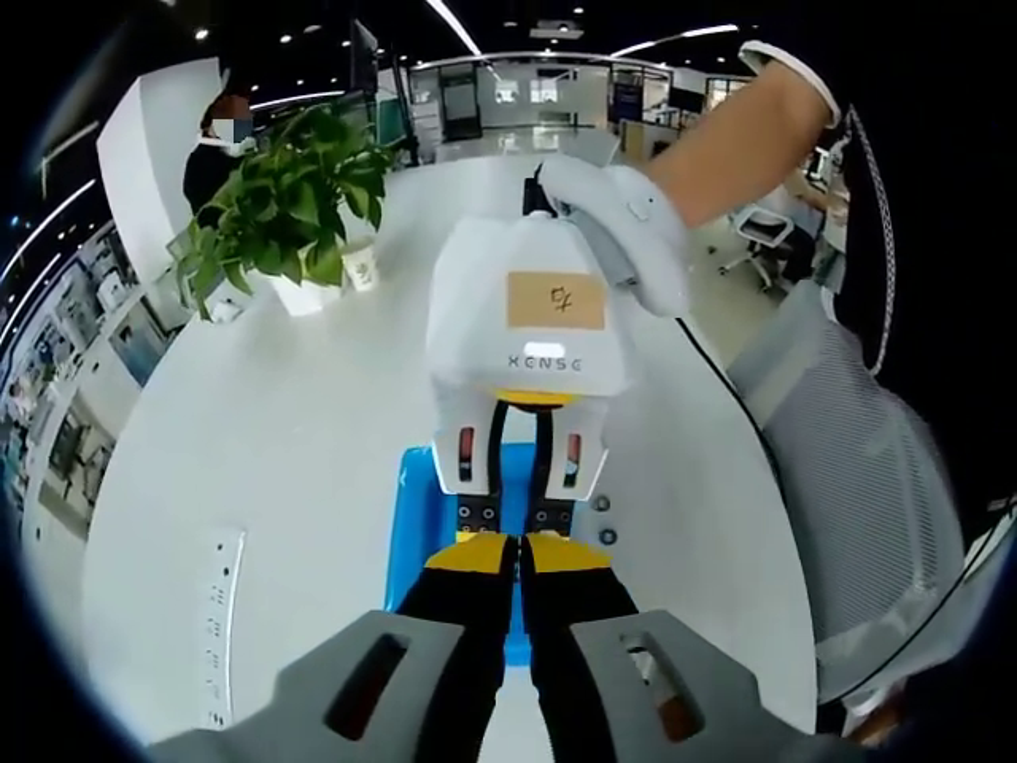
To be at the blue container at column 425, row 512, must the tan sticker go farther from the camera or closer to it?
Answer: farther
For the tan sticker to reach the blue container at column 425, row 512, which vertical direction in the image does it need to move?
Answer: down
